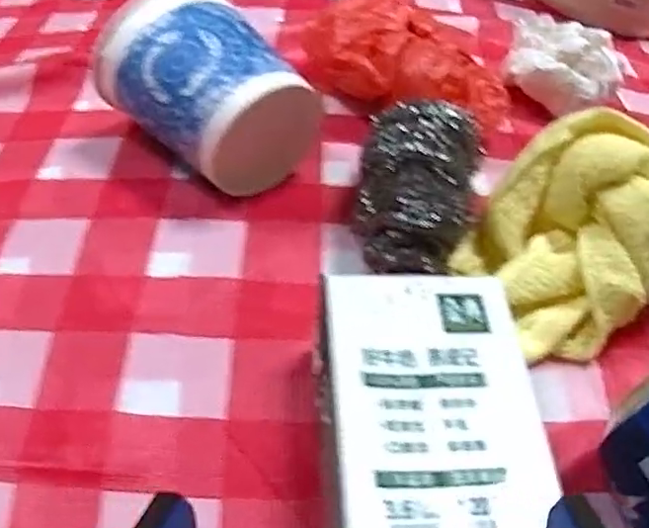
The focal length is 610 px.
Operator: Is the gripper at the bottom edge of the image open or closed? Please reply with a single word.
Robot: Open
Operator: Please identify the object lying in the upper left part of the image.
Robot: It is a blue and white paper cup lying on its side.
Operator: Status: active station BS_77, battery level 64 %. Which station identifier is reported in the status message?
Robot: The reported station identifier is BS_77.
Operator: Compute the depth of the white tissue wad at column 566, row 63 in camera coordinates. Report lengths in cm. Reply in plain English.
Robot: The distance from the camera to the white tissue wad at column 566, row 63 comes out to 29.9 centimeters.
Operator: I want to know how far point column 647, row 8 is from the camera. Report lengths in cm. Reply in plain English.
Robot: The image puts point column 647, row 8 at a depth of 41.1 centimeters.
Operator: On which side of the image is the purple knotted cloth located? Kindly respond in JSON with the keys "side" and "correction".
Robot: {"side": "right", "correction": "The knotted cloth is yellow, not purple."}
